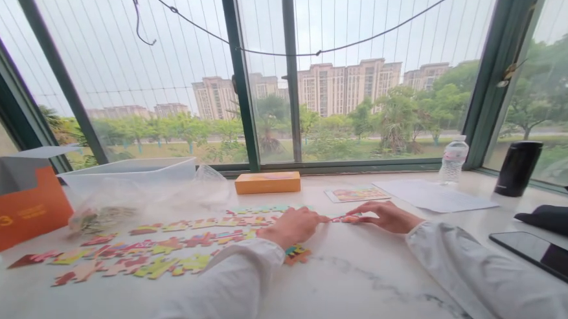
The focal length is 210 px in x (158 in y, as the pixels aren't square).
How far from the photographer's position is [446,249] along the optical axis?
275mm

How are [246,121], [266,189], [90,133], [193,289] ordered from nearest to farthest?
[193,289]
[266,189]
[246,121]
[90,133]

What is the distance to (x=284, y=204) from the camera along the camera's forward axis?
0.597m

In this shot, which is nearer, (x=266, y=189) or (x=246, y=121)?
(x=266, y=189)

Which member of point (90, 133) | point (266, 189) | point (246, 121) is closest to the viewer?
point (266, 189)

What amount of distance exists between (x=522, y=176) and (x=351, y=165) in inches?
21.70

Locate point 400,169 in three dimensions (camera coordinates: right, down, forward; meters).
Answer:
(0.547, 0.063, 0.930)

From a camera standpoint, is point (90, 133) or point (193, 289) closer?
point (193, 289)

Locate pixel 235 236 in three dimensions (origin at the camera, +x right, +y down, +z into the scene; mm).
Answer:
(-104, 222, 428)

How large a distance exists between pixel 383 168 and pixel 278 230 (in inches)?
30.23

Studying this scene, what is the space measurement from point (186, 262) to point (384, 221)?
1.273ft

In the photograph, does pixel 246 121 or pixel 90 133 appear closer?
pixel 246 121

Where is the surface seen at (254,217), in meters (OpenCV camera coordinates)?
(-0.074, 0.200, 0.514)

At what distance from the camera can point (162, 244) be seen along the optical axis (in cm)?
41.7

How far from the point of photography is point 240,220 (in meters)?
0.499

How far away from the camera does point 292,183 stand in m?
0.692

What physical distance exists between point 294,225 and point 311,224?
0.045 meters

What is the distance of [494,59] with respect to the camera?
0.759 m

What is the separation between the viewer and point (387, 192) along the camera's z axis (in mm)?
640

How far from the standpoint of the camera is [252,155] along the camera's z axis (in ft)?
2.916

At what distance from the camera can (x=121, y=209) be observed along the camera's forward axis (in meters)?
0.557

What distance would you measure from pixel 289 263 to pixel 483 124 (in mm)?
1067

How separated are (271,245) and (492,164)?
3.757 feet
